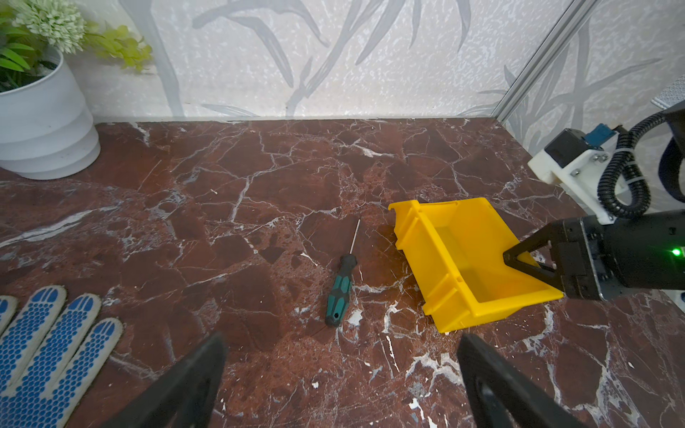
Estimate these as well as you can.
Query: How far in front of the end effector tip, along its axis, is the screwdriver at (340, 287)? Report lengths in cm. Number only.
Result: 15.5
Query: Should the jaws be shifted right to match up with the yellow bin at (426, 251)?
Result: Yes.
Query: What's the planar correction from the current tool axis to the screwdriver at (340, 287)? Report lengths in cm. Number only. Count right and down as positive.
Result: 0.1, 11.3
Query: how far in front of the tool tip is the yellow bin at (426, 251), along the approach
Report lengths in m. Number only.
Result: 0.178
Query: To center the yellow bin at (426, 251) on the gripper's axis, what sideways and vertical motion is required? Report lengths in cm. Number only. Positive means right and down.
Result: 10.7, 8.2
